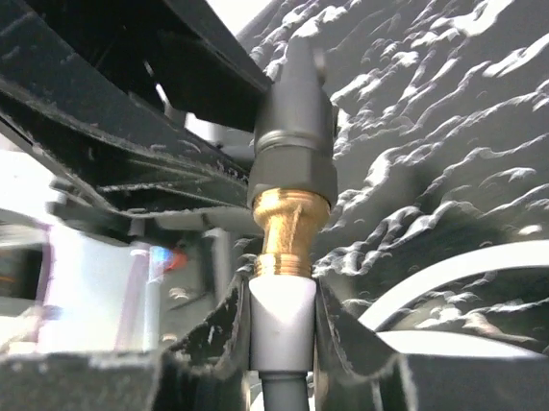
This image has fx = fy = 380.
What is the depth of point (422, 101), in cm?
29.9
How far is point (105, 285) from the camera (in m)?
0.60
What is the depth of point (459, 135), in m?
0.27
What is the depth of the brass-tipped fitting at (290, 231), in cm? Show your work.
Actual span: about 2.6 cm
Edges: (290, 273), (291, 189)
Span in the image = sqrt((291 - 290)^2 + (273 - 189)^2) = 84 px
Depth = focal length * actual span / span in the image = 380 * 2.6 / 84 = 11.8 cm
